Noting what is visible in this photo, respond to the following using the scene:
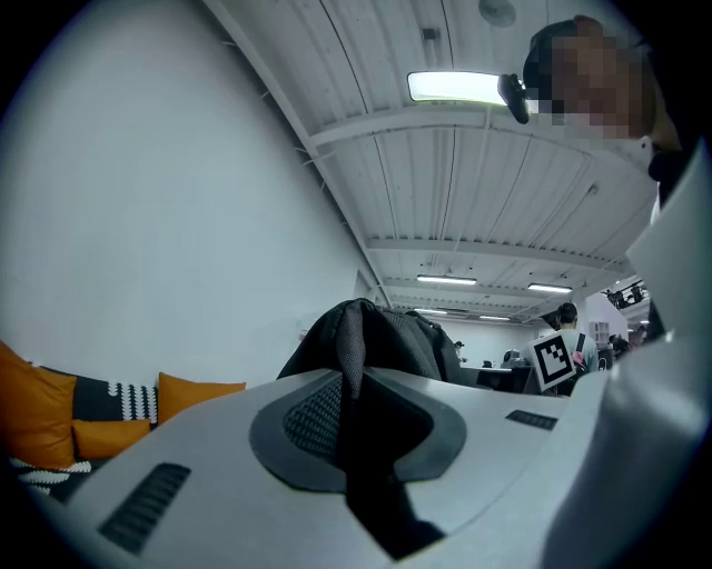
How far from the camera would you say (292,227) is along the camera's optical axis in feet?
4.232

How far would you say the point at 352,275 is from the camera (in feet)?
8.377

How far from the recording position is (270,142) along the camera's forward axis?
3.043ft

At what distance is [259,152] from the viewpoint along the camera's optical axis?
2.869 ft

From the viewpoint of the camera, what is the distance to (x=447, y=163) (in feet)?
3.877

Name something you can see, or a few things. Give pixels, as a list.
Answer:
- mesh strap (352, 345)

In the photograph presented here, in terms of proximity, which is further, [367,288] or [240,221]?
[367,288]

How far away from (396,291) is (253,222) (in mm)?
3851

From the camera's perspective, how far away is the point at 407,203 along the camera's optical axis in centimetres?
176.5

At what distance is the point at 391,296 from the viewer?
4683 millimetres

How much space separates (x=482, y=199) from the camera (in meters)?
1.398

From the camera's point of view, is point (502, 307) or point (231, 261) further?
point (502, 307)

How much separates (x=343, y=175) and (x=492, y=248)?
2146 millimetres

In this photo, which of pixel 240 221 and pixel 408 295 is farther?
pixel 408 295

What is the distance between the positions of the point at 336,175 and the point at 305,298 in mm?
1253

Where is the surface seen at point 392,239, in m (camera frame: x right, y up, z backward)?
(0.600, 0.688, -2.427)

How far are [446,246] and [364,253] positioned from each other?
1361 mm

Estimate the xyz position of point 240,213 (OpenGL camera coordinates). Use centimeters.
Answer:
(-66.6, 43.1, -85.9)
